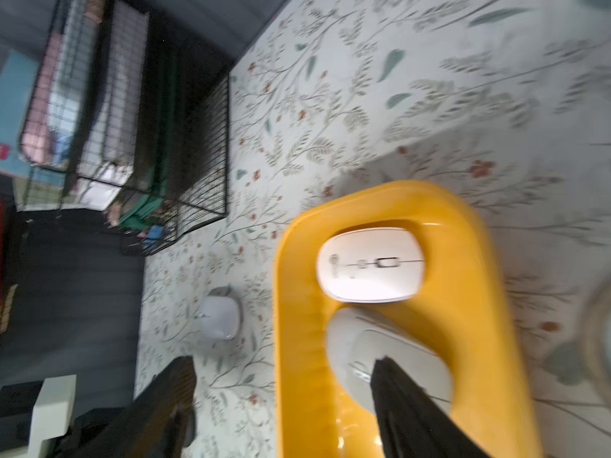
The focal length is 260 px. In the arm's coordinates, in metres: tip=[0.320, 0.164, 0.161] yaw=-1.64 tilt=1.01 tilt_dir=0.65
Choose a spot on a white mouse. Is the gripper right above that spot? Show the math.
White mouse: at (369, 261)
Where the gripper would land: (427, 329)
Offset right in the image ≈ -0.030 m
Offset up in the image ≈ 0.048 m
Image right, in the arm's axes = (cos(yaw), sin(yaw)) = (cos(-1.64), sin(-1.64)) = (-0.069, -0.998)
Image up, in the arm's axes = (-sin(yaw), cos(yaw)) = (0.998, -0.069)
Move = offset right * image right + offset up * image up = -0.030 * (-0.069, -0.998) + 0.048 * (0.998, -0.069) = (0.050, 0.027) m
Goal = tip + move = (0.320, 0.164) + (0.050, 0.027) = (0.370, 0.191) m
Length of the move = sqrt(0.050^2 + 0.027^2) = 0.057 m
Lined up (within 0.02 m)? 0.057 >= 0.02, so no
